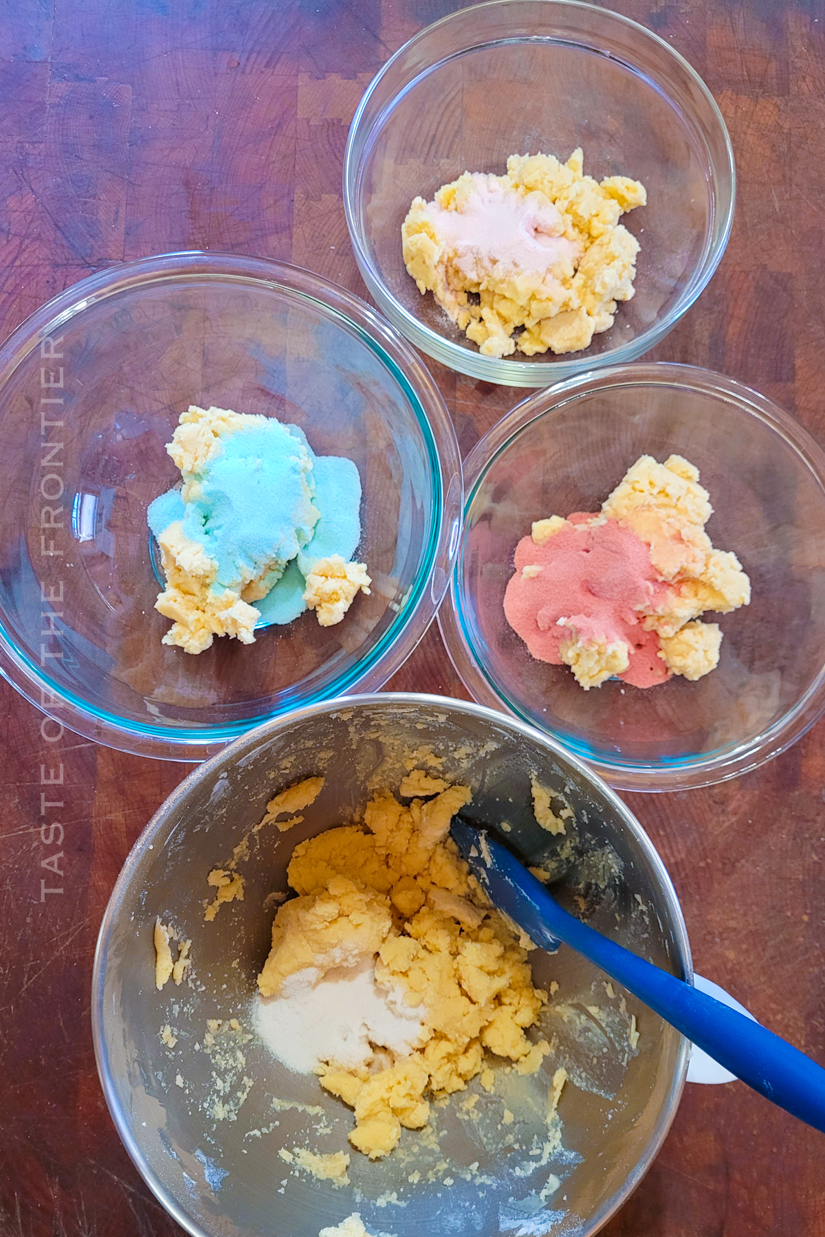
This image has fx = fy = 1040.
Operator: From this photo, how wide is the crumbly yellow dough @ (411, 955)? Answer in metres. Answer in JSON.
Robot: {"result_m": 0.136}
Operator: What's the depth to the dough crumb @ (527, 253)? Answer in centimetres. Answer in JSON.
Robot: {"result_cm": 53.0}
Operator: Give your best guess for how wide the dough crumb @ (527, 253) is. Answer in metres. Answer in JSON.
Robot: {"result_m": 0.123}
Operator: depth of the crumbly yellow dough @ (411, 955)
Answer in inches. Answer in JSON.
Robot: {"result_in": 18.5}
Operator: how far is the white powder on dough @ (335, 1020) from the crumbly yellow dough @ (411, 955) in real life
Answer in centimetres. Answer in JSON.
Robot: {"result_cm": 4.4}
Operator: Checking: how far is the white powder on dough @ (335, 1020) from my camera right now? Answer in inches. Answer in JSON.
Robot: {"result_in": 18.4}
